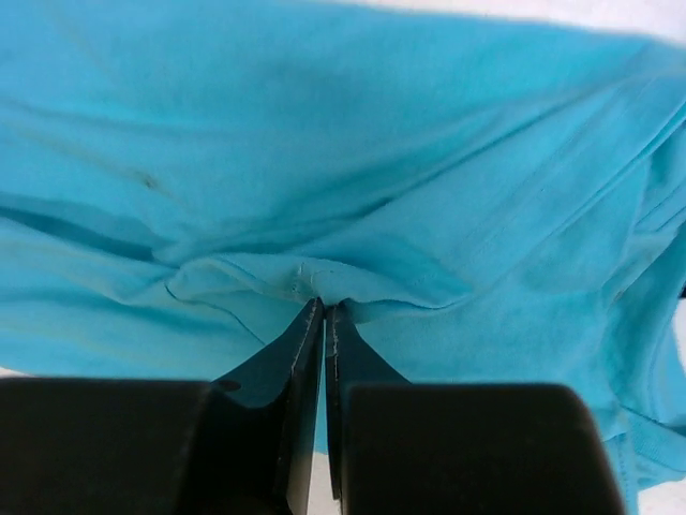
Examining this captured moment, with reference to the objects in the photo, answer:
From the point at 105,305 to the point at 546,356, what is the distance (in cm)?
19.8

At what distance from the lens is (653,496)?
0.209 metres

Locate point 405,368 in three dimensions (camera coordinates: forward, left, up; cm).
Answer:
(18.6, -2.8, -4.6)

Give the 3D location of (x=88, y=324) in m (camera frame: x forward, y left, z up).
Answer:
(0.193, 0.118, -0.028)

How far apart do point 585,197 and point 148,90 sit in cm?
17.3

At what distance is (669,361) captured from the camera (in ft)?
0.590

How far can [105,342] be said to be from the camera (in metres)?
0.193

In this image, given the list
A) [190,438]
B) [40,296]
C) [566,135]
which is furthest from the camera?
[40,296]

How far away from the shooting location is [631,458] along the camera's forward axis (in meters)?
0.189

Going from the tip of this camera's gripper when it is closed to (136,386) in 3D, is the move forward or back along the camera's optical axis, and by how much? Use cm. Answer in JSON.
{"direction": "back", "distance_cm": 11.5}

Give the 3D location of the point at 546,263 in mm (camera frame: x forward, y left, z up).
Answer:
(163, -79, 0)

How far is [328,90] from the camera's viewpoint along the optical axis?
164 millimetres

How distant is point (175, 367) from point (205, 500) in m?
0.178

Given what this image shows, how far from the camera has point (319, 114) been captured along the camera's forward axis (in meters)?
0.167

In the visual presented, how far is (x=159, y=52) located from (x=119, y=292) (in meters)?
0.102

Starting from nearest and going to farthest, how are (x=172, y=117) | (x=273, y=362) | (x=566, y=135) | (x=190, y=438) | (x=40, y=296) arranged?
(x=190, y=438)
(x=273, y=362)
(x=566, y=135)
(x=172, y=117)
(x=40, y=296)

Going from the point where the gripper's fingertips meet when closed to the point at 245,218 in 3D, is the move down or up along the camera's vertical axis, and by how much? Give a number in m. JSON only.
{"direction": "up", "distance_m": 0.036}

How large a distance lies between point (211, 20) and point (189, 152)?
50 millimetres

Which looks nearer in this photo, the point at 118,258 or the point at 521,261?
the point at 521,261

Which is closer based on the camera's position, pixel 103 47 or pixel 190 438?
pixel 190 438

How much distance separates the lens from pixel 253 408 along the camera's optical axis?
0.044m

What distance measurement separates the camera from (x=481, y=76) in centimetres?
15.7

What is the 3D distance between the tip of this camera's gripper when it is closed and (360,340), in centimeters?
4.6

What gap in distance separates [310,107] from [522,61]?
0.082 metres

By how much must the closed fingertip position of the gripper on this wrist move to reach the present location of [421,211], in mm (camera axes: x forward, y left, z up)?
(13, -37, 37)

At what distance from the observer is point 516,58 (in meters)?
0.155
